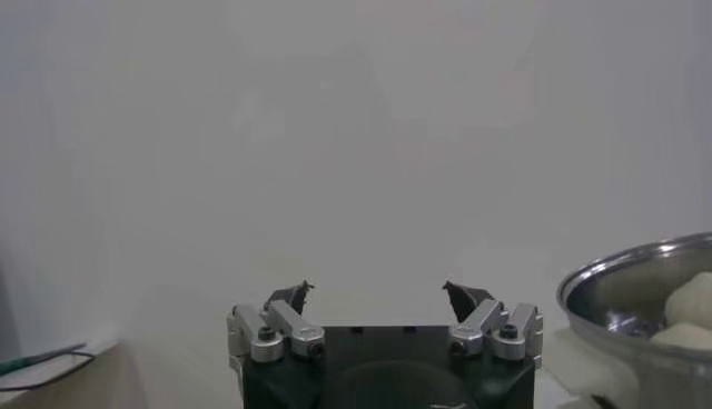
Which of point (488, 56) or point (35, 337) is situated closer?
point (488, 56)

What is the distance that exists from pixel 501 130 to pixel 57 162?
71.8 cm

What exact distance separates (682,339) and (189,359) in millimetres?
650

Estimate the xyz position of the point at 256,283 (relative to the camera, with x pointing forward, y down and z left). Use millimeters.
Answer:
(600, 128, 166)

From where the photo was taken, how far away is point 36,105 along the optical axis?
593mm

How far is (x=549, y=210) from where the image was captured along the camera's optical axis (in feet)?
1.851

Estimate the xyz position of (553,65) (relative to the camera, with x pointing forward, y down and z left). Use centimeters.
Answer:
(54.4, -21.1, -29.3)

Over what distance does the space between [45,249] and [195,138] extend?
32.3 centimetres

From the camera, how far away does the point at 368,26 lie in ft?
1.820

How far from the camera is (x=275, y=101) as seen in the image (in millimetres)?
573

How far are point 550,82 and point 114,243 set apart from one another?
74.1cm

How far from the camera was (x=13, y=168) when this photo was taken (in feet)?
1.974

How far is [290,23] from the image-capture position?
0.561 meters

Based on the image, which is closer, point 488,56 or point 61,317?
point 488,56

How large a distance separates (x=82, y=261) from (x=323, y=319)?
0.416m

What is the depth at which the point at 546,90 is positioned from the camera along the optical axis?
0.547 meters

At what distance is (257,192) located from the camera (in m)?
0.587

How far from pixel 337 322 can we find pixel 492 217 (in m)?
0.300

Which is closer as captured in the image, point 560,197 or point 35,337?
point 560,197

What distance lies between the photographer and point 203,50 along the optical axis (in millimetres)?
573

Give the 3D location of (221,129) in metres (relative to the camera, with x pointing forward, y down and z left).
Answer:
(0.581, -0.122, 0.216)
